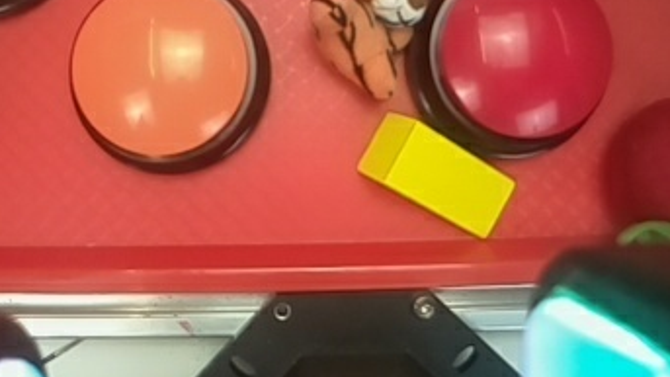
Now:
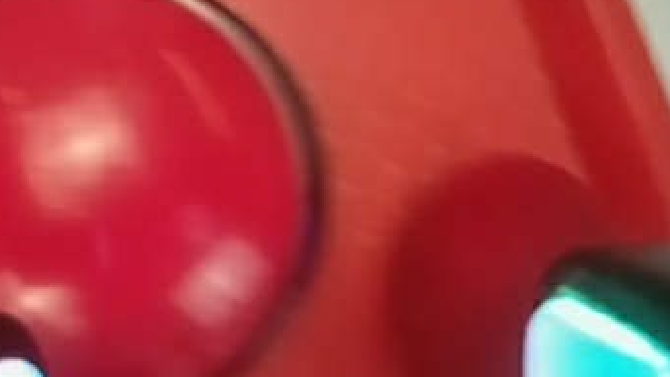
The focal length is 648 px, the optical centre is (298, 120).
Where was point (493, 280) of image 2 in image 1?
out of view
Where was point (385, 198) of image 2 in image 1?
[620, 109]
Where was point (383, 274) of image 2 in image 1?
[608, 142]
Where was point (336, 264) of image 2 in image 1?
[588, 130]
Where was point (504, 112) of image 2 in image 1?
out of view
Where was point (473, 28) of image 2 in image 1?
out of view
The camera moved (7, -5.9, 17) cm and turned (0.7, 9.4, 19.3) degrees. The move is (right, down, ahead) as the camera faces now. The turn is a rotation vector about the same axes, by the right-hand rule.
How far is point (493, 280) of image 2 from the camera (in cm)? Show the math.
Match in image 1: out of view, so can't triangulate
Depth by eye ≈ 10.4 cm
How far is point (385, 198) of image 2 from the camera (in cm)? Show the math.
Match in image 1: (620, 109)
Lens distortion: small
Without the rotation = (620, 109) rotated by (-0.7, -9.4, -19.3) degrees = (479, 35)
Parallax in y = 35 - 198 = -163 px
Pixels from centre = 35 - 120 = -85 px
Depth = (focal length · move down - pixels from centre · move ahead) / parallax = (648 · (-5.9) - (-85) · 17) / (-163) = (-3823.2 - (-1445)) / (-163) = -2378.2 / (-163) = 14.6 cm
